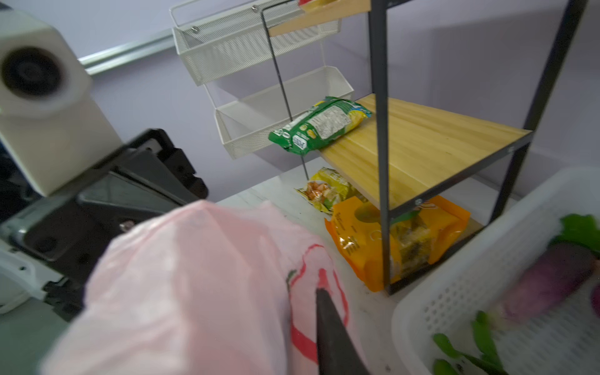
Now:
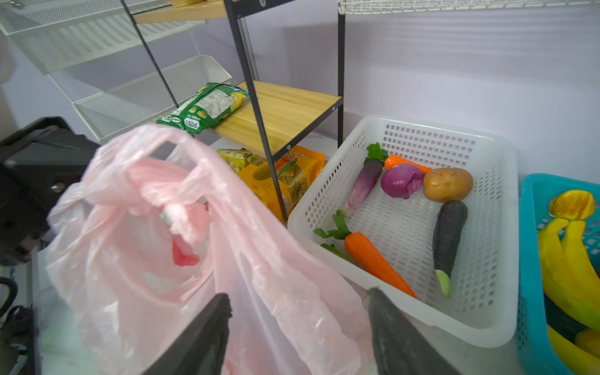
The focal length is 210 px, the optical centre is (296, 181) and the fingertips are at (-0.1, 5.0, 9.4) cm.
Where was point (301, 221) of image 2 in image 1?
[415, 321]
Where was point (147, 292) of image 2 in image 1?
out of view
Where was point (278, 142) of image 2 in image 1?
[402, 189]
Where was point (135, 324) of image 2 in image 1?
out of view
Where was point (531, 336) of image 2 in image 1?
out of view
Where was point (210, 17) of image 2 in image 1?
[344, 15]
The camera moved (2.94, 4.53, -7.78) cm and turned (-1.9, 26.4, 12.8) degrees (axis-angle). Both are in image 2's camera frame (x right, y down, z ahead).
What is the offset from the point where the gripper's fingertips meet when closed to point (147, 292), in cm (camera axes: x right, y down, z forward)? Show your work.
Same point in image 1: out of view, so can't triangulate
Estimated depth ≈ 15.4 cm
Right of the camera ≈ -10.9 cm
Down from the camera ≈ 7.6 cm
Offset = (right, down, depth) - fingertips = (-10.9, 7.6, 15.4) - (-0.1, 5.0, 9.4) = (-10.8, 2.6, 6.0) cm
Between the fingers? no
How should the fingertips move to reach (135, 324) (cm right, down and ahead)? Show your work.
Same point in image 1: out of view, so can't triangulate
Estimated depth ≈ 14.7 cm
Right of the camera ≈ -11.3 cm
Down from the camera ≈ 9.4 cm
Offset = (right, down, depth) - fingertips = (-11.3, 9.4, 14.7) - (-0.1, 5.0, 9.4) = (-11.2, 4.4, 5.3) cm
Between the fingers? no
